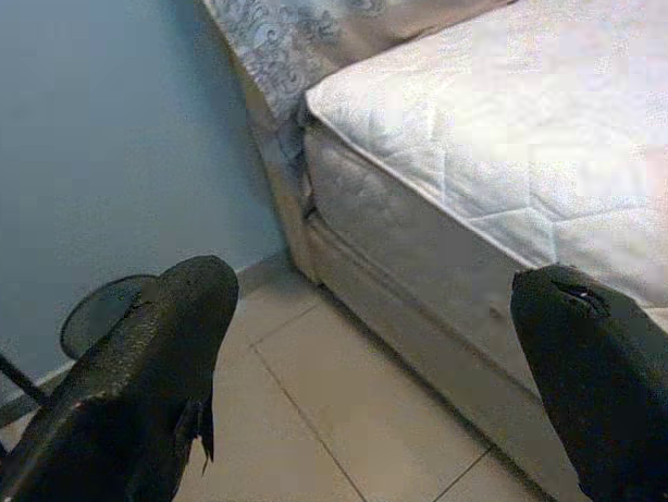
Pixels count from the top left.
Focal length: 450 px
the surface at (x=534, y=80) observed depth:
71.5 cm
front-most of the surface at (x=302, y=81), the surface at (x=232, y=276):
The surface at (x=232, y=276)
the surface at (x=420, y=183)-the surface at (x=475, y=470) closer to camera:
The surface at (x=420, y=183)
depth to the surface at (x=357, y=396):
95.8 cm
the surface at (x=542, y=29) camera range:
87.2 cm
